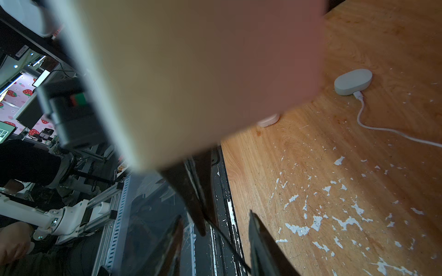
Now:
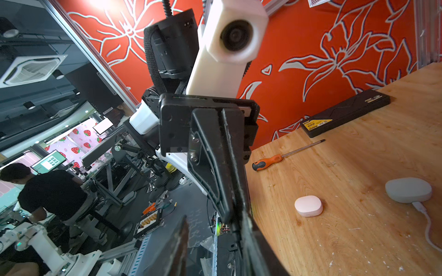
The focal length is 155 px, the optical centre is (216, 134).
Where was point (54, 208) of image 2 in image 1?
[27, 176]
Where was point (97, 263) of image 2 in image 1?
[87, 209]
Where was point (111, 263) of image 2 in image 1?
[100, 205]
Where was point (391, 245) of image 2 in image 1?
[330, 132]
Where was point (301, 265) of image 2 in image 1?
[259, 165]
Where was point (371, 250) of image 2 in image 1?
[314, 140]
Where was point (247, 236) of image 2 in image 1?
moved
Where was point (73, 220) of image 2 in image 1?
[56, 182]
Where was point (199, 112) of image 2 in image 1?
moved
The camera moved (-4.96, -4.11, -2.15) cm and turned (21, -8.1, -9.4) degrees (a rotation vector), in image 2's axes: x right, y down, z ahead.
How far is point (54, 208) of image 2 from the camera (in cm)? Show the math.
In image 1: (27, 176)
Lens distortion: small, but non-square pixels can throw off triangulation
Estimated depth ~ 177.1 cm
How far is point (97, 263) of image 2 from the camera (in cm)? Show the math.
In image 1: (87, 209)
Lens distortion: small, but non-square pixels can throw off triangulation
Estimated depth ~ 67.2 cm
